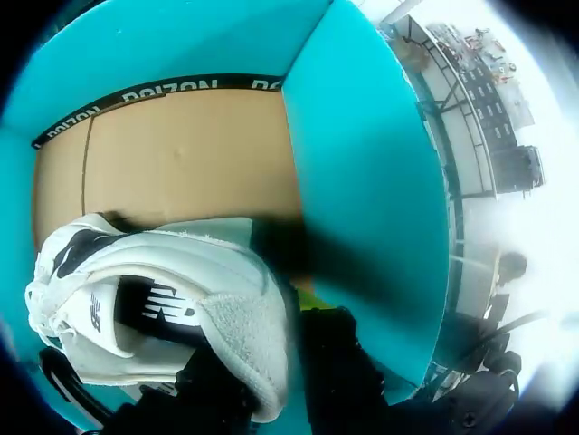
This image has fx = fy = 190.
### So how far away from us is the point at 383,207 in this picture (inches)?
3.8 inches

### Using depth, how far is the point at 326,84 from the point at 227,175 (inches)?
4.8 inches

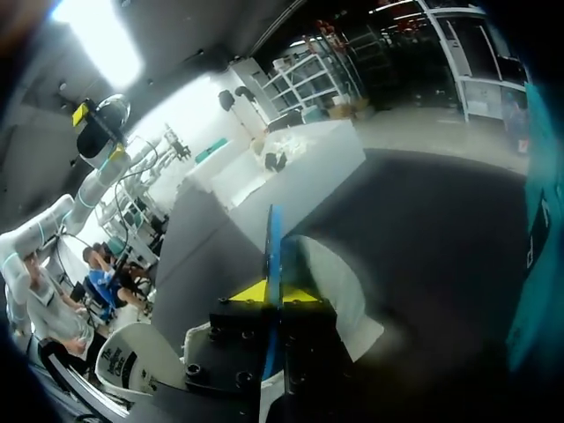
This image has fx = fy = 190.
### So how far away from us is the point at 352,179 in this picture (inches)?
13.0 inches

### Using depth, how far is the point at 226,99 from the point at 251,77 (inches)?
40.2 inches

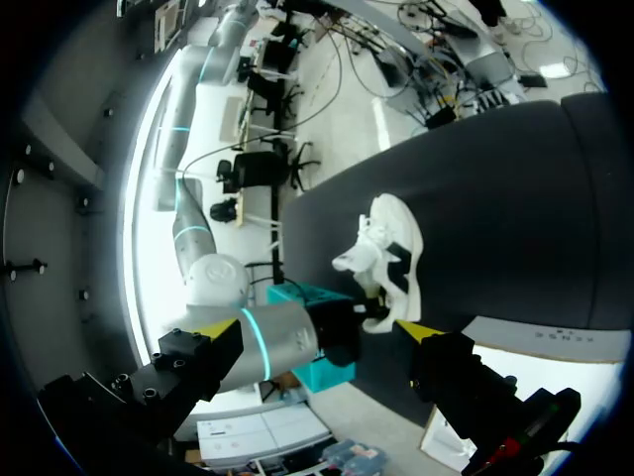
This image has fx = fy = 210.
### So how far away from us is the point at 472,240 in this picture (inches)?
11.6 inches

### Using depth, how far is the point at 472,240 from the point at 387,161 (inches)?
10.9 inches

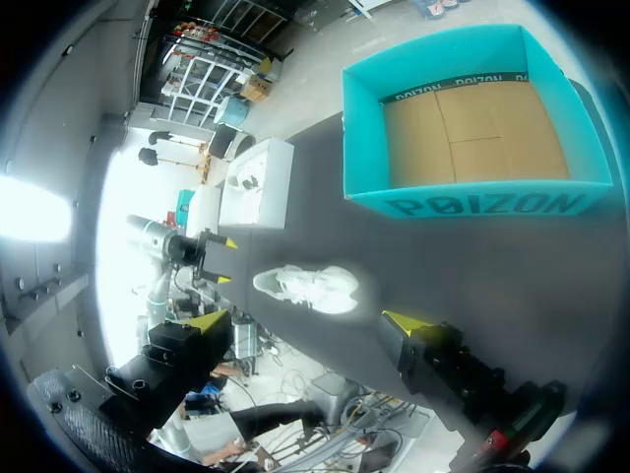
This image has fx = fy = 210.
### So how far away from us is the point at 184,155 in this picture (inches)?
150.0 inches

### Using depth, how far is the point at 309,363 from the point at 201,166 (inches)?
174.6 inches

